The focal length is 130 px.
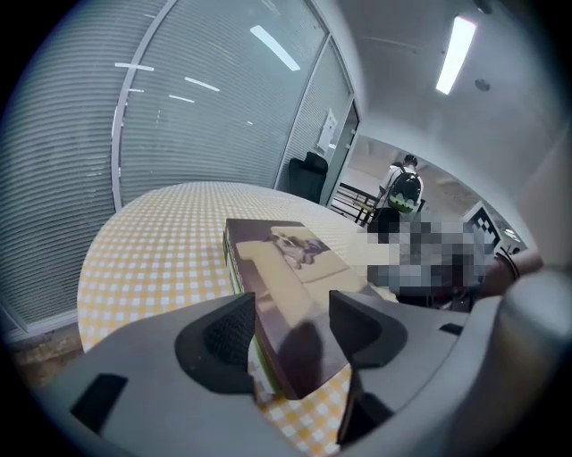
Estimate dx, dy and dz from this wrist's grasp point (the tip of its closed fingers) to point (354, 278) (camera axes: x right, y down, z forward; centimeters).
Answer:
(8.1, 1.6, 5.6)

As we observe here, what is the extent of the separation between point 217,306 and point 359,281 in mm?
170

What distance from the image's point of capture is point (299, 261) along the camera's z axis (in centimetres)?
16.9

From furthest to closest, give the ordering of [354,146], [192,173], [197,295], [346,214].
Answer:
[346,214] > [354,146] > [192,173] > [197,295]

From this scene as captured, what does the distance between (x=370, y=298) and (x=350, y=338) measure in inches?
1.05

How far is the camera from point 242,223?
0.22 m

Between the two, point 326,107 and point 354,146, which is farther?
point 354,146

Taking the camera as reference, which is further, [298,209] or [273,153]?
[273,153]

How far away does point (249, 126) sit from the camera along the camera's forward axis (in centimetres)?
69.9

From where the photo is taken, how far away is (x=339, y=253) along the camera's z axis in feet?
1.20

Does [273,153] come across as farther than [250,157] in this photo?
Yes

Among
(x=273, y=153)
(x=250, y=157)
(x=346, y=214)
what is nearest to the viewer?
(x=250, y=157)

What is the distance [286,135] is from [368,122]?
2.52m

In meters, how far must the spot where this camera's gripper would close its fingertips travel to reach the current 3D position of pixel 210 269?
0.15

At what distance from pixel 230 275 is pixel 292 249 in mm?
99

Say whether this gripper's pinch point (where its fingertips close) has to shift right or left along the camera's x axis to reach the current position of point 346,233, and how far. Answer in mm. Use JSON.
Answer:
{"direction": "right", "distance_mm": 233}

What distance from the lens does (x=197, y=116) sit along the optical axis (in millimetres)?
451

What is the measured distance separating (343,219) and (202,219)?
69.3cm

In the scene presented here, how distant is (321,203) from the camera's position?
9.364 feet

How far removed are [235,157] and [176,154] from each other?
348 mm

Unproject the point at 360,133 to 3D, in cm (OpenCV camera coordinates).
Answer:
(151.1, -200.8, 230.1)

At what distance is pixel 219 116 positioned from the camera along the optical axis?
531mm

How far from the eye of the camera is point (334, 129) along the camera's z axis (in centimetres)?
150.2

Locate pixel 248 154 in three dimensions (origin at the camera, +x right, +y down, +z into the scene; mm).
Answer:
(-273, -489, 811)

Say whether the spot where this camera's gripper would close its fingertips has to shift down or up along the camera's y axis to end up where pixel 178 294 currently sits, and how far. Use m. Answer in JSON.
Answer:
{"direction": "down", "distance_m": 0.030}

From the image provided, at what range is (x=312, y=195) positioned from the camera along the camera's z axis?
1.39 metres

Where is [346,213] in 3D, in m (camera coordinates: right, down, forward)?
(1.413, -0.356, 3.164)
